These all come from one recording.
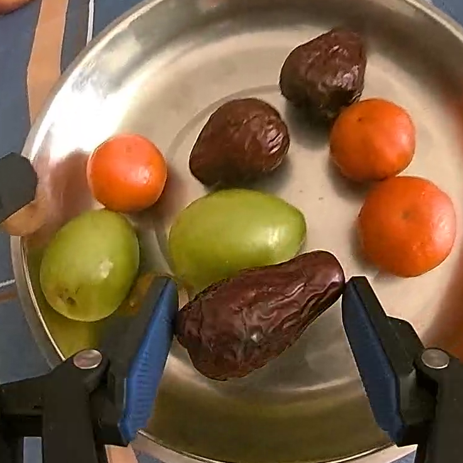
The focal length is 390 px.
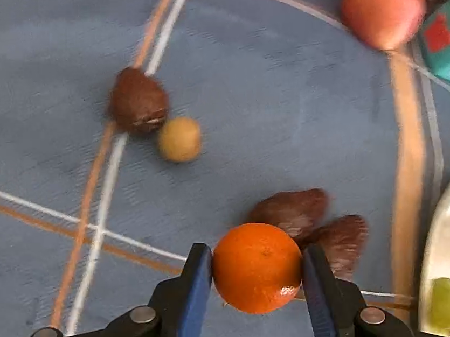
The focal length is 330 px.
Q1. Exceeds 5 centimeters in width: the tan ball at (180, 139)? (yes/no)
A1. No

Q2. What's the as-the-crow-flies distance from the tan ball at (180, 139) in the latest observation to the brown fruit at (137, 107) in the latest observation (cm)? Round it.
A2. 3 centimeters

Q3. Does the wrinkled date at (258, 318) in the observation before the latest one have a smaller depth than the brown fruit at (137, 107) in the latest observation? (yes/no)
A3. Yes

